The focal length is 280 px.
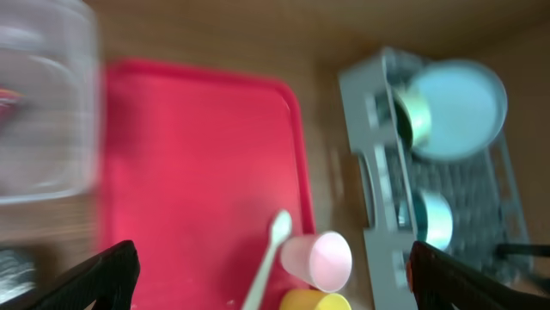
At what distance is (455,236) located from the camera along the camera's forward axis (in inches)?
24.58

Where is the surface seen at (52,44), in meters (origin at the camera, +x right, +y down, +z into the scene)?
(-0.257, -0.128, 0.318)

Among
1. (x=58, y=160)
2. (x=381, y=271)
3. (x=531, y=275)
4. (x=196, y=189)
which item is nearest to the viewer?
(x=58, y=160)

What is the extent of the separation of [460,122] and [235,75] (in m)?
0.443

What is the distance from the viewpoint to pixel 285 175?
0.457 metres

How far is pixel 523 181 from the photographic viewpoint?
28.09 inches

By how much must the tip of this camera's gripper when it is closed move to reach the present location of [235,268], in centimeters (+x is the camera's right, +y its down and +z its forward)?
(-5.5, 12.1, 28.8)

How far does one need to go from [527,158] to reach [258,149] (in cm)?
73.2

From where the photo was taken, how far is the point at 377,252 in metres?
0.504

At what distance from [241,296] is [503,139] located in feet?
2.602

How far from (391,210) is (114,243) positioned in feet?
1.387

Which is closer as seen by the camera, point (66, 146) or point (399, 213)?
point (66, 146)

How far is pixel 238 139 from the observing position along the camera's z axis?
0.423 meters

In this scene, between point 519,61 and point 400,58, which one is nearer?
point 400,58

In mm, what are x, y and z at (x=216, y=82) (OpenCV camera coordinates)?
(-89, -111, 420)

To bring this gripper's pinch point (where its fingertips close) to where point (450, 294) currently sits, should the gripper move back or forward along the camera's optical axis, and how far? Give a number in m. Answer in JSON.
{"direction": "back", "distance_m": 0.022}

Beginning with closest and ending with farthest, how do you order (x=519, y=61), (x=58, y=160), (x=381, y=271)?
(x=58, y=160)
(x=381, y=271)
(x=519, y=61)

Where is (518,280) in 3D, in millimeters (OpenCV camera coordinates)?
(566, 289, 642)

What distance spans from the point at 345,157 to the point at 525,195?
0.542 meters

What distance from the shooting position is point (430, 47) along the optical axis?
2.414 feet

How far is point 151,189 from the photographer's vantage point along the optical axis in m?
0.345

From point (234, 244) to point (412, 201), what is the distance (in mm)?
296

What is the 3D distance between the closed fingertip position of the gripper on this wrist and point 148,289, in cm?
29.8

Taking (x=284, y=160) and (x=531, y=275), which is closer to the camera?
(x=284, y=160)

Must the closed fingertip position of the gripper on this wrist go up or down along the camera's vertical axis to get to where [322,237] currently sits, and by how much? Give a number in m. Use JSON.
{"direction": "down", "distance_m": 0.073}

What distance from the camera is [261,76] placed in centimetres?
47.0

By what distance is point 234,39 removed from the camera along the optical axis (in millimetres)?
455
